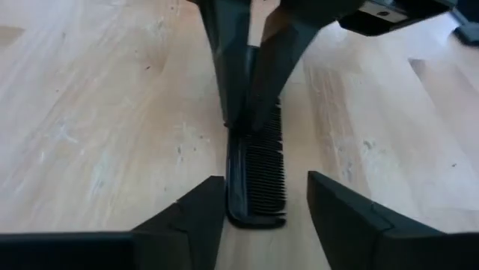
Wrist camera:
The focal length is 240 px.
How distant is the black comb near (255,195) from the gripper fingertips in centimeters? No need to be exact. 1 cm
